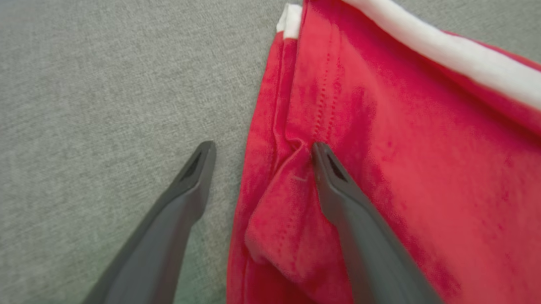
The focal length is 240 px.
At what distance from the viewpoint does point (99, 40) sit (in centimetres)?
11.2

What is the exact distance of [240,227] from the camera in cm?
9.5

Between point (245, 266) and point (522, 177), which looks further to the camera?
point (522, 177)

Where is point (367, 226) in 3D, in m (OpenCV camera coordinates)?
(0.027, 0.021, 0.071)

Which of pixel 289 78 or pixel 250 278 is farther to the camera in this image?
pixel 289 78

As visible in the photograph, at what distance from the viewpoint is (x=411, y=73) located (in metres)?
0.120

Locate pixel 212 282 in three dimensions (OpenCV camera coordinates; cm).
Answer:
(-2.1, 4.8, 9.0)

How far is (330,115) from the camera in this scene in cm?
10.6

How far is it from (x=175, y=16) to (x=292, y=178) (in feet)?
0.345

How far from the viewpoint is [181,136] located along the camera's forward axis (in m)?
0.102

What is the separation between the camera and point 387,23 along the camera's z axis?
11.0cm

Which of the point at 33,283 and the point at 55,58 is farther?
the point at 55,58

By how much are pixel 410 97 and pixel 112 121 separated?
0.138 meters

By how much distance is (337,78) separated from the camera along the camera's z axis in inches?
4.28

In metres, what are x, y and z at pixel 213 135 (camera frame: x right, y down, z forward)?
(-0.025, -0.007, 0.104)

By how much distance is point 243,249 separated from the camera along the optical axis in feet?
0.309

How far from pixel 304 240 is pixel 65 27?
0.156 m

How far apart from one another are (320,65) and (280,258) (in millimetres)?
83

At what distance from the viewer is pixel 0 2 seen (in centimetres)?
11.3

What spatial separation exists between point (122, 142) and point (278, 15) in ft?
0.337
